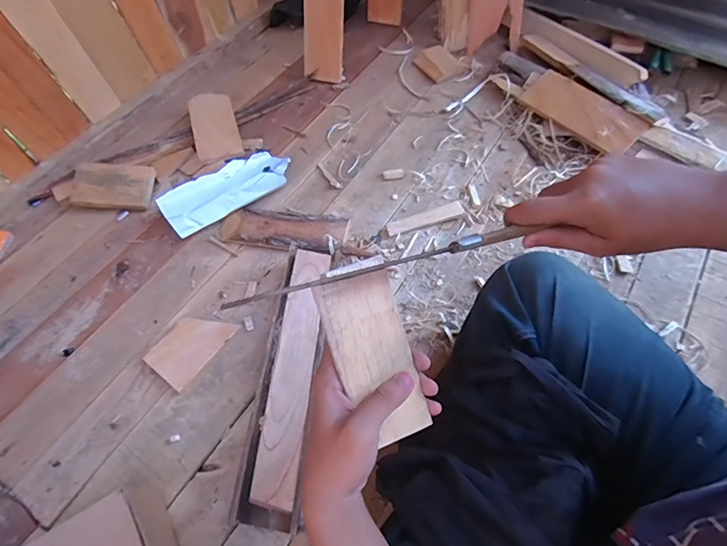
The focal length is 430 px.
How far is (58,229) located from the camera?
84.7cm

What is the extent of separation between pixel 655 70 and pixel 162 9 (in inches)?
44.02

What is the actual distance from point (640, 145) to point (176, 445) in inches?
38.64

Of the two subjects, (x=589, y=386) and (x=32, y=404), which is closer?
(x=589, y=386)

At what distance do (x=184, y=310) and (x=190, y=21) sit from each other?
783 mm

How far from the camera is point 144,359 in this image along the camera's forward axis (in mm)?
685

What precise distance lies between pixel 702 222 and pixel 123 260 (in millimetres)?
860

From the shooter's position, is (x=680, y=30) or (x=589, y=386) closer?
(x=589, y=386)

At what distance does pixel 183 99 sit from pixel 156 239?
1.459 ft

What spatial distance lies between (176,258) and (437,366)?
20.50 inches

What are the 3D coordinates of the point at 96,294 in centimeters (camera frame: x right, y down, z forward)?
(-48.6, 3.9, 77.2)

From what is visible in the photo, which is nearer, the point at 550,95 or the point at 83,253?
the point at 83,253

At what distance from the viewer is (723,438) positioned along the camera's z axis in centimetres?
45.4

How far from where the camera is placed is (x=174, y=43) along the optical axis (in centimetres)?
106.0

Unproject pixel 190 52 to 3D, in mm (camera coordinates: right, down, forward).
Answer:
(-444, -565, 1104)

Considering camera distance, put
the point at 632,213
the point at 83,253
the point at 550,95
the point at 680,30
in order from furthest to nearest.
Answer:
1. the point at 680,30
2. the point at 550,95
3. the point at 83,253
4. the point at 632,213

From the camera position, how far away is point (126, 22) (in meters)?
0.954

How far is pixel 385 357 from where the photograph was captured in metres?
0.335

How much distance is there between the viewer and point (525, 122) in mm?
944

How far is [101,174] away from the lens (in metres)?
0.863

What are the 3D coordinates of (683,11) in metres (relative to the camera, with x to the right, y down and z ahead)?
(0.745, -0.609, 1.032)

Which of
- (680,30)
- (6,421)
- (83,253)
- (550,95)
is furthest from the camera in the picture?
(680,30)

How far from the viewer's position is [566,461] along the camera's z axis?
0.439 meters
